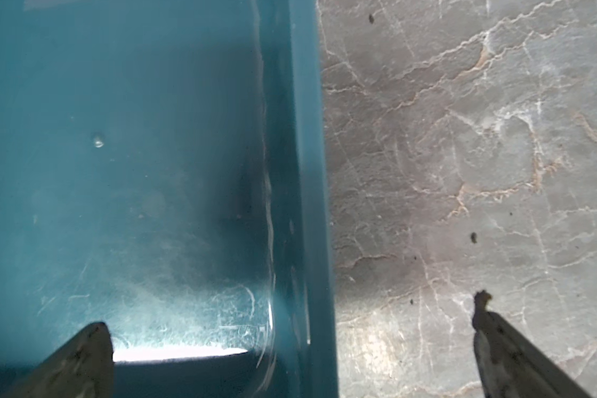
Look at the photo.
How far away from the fingertips is the dark teal plastic tub at (56,157)? No need to be exact.

12 cm

